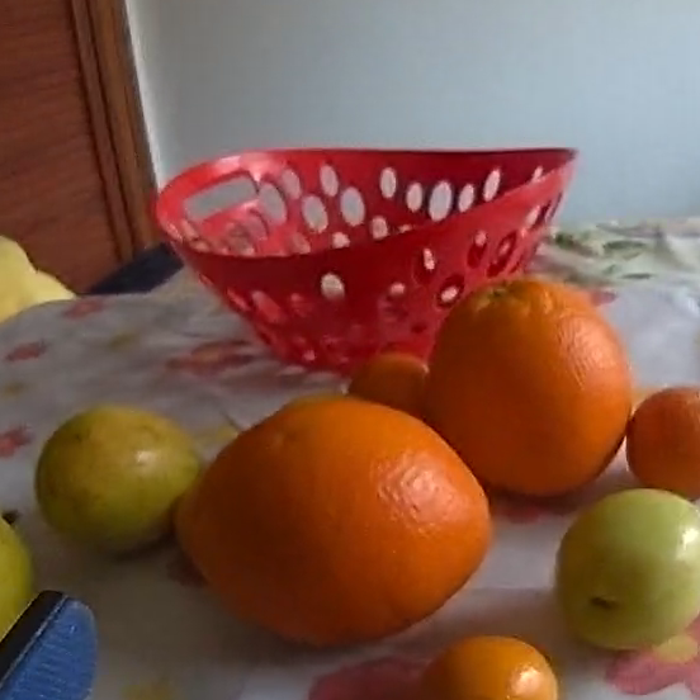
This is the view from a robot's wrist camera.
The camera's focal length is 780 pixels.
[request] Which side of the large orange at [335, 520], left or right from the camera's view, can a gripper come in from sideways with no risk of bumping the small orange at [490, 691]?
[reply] left
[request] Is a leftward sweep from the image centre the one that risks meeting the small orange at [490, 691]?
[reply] no
